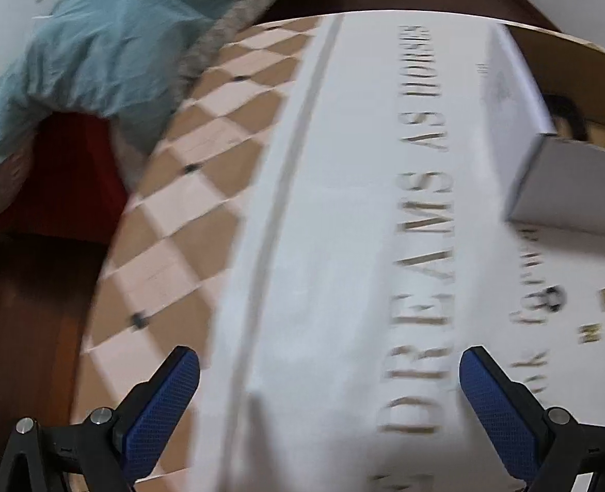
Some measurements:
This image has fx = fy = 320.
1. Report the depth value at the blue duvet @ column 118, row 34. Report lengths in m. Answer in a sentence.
Looking through the camera, the blue duvet @ column 118, row 34 is about 0.242 meters away.
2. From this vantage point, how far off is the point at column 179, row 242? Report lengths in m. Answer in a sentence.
The distance from the camera to the point at column 179, row 242 is 0.204 meters.
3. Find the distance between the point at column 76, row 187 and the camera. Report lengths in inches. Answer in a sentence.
The point at column 76, row 187 appears at a camera distance of 16.5 inches.
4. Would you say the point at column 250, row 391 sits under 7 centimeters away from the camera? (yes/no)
No.
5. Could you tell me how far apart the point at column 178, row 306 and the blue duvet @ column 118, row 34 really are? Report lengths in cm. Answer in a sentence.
The vector from the point at column 178, row 306 to the blue duvet @ column 118, row 34 has a length of 29.9 centimeters.
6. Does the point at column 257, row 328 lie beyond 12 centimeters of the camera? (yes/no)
Yes.
